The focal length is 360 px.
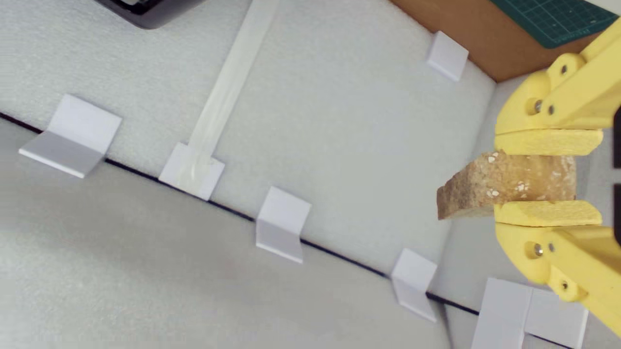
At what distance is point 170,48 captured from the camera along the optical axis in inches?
19.72

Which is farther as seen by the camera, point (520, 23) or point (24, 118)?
point (520, 23)

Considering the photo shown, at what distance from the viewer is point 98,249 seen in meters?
0.380

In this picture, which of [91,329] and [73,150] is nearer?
[91,329]

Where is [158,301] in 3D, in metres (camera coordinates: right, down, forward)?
(-0.147, 0.127, 0.376)

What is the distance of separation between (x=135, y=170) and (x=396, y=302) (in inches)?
17.25

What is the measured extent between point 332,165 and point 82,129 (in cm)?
35.5

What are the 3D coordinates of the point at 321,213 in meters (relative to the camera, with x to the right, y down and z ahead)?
(0.035, 0.054, 0.577)

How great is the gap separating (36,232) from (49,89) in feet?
0.647

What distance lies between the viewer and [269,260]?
1.604ft

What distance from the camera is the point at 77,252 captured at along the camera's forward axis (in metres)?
0.368

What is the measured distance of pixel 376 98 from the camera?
2.056ft

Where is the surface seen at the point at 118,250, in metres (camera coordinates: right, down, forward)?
(-0.196, 0.076, 0.390)

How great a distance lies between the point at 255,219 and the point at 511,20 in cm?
52.3

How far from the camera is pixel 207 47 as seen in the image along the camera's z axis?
20.44 inches

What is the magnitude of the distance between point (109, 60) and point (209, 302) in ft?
1.104

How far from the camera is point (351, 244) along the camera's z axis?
59.7 centimetres

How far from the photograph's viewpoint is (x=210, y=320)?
0.390 meters

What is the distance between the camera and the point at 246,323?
0.408m

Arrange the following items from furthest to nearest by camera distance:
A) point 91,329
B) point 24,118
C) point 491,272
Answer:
1. point 491,272
2. point 24,118
3. point 91,329

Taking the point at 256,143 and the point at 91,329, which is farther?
the point at 256,143

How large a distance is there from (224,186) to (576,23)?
582 millimetres

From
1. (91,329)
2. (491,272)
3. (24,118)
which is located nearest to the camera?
(91,329)
